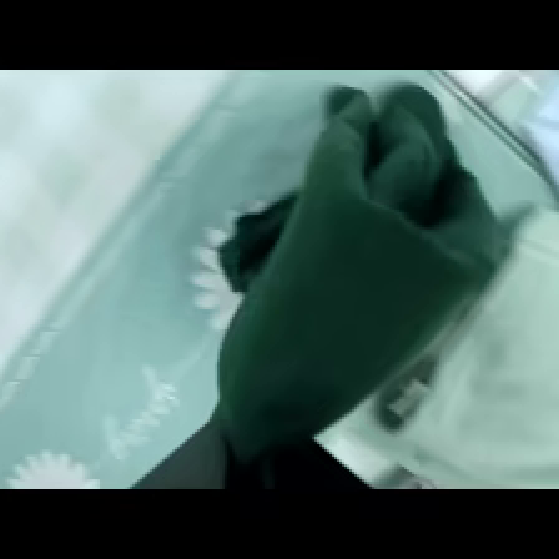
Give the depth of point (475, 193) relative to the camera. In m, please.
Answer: 0.386 metres
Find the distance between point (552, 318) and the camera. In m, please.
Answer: 0.394 metres
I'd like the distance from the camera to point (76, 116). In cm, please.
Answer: 47.1 centimetres
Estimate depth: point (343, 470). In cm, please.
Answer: 14.1 centimetres
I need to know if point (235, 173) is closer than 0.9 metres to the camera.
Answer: yep
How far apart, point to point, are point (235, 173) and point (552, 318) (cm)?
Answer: 24.9 centimetres
